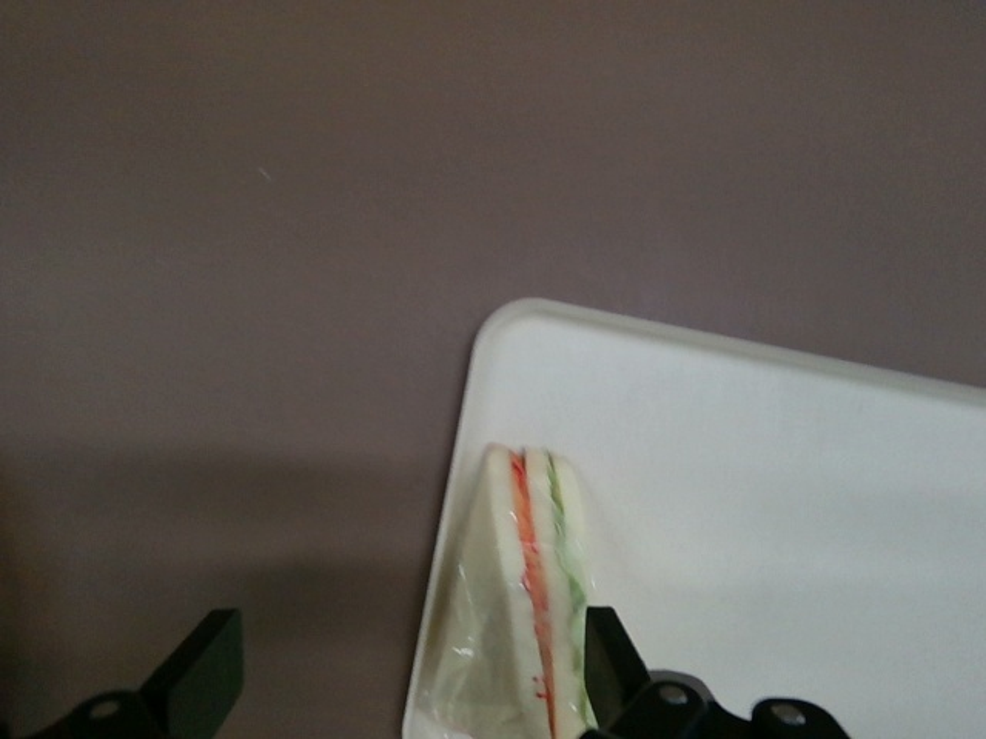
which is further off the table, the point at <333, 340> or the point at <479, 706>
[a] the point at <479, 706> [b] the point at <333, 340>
[a] the point at <479, 706>
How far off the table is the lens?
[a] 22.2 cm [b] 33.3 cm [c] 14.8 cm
[b] 33.3 cm
